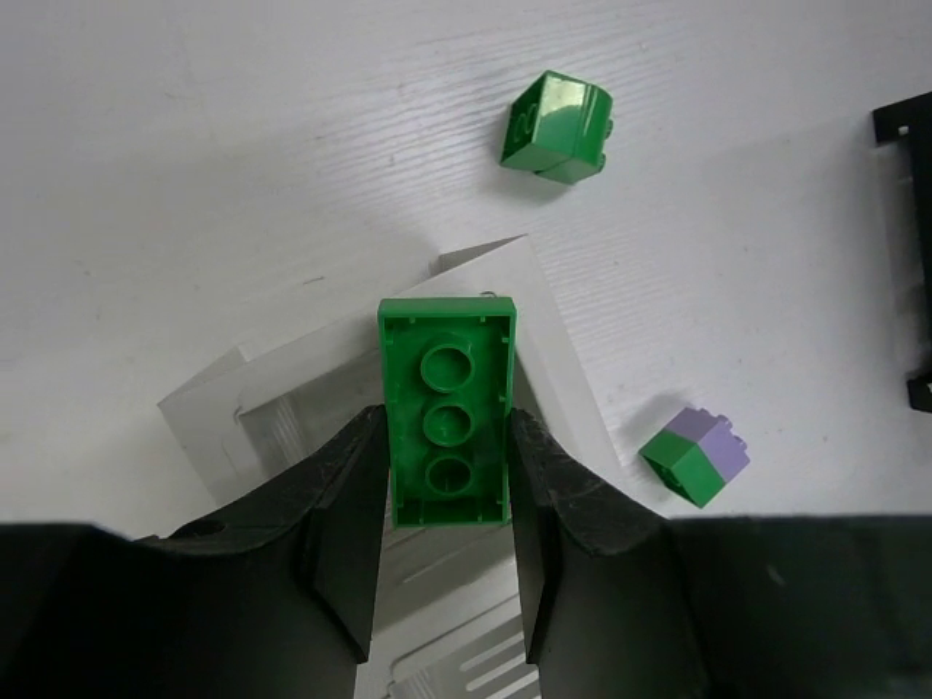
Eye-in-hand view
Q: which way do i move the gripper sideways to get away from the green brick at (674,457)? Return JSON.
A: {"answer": "left"}
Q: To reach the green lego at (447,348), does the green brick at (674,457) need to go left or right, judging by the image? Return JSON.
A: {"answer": "left"}
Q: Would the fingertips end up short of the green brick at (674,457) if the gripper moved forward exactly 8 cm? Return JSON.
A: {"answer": false}
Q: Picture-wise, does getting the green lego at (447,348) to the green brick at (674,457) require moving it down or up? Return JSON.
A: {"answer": "down"}
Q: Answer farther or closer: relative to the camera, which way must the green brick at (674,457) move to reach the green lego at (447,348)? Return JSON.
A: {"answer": "closer"}
